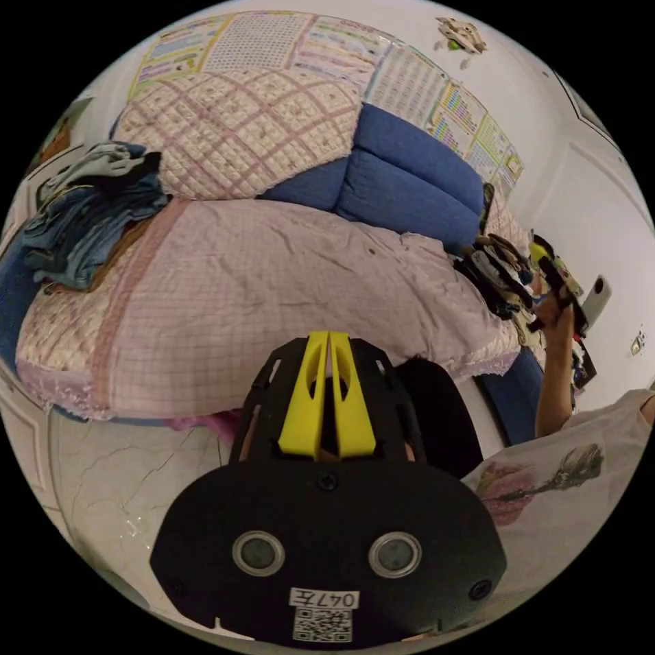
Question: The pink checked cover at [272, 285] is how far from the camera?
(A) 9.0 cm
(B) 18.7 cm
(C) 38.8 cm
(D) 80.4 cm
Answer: D

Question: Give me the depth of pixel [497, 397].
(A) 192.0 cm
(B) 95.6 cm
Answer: A

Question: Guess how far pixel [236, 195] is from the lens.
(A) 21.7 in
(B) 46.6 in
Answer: B

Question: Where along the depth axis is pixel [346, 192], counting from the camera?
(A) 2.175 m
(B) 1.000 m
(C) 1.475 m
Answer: C

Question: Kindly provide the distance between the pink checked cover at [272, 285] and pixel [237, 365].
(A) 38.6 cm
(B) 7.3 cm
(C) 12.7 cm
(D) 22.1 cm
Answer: A

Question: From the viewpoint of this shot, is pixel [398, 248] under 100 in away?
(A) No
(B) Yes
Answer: B

